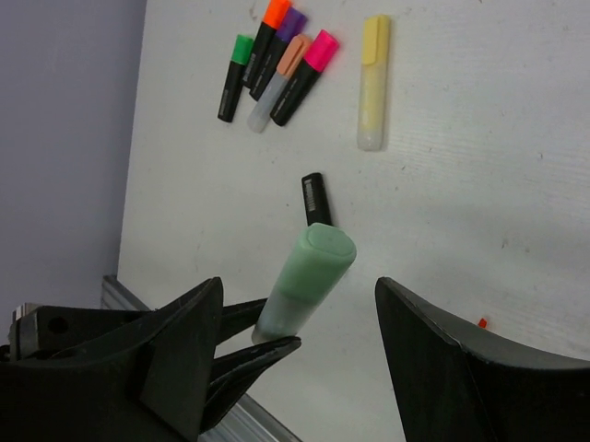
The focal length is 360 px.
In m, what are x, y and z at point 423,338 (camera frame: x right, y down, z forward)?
(0.030, 0.028, 0.090)

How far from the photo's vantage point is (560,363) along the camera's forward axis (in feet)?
0.209

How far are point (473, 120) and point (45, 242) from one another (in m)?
0.701

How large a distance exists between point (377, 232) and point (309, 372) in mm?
172

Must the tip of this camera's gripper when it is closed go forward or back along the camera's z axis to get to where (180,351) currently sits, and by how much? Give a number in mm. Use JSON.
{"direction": "back", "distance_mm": 53}

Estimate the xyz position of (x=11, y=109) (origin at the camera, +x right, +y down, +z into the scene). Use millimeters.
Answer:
(-451, -183, 556)

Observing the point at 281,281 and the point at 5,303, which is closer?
the point at 281,281

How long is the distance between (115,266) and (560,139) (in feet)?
2.513

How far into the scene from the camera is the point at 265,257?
43.0cm

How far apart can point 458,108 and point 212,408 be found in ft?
0.893

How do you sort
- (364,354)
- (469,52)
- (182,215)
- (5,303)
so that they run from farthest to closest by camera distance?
(5,303) → (182,215) → (364,354) → (469,52)

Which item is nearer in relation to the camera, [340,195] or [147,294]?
[340,195]

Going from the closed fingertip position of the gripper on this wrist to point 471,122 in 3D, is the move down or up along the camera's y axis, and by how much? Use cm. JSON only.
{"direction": "up", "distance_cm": 9.8}

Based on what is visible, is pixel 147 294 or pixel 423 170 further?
pixel 147 294

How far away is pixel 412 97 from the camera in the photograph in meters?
0.307

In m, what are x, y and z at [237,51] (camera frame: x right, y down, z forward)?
(-0.078, -0.212, 0.435)

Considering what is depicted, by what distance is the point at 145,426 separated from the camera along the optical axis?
0.075 m

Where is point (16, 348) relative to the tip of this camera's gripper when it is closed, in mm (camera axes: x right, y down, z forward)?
(-121, 34, 4)

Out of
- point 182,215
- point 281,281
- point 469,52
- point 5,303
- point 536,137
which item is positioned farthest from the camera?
point 5,303

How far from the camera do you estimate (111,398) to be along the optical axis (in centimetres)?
6.2

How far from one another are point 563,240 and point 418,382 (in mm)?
206

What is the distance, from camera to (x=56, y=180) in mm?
626

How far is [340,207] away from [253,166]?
13.9cm

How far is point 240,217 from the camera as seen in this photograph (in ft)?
1.507

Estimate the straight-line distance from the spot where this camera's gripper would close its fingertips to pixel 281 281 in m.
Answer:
0.012

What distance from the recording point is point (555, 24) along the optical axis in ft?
0.789

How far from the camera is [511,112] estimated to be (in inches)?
10.16
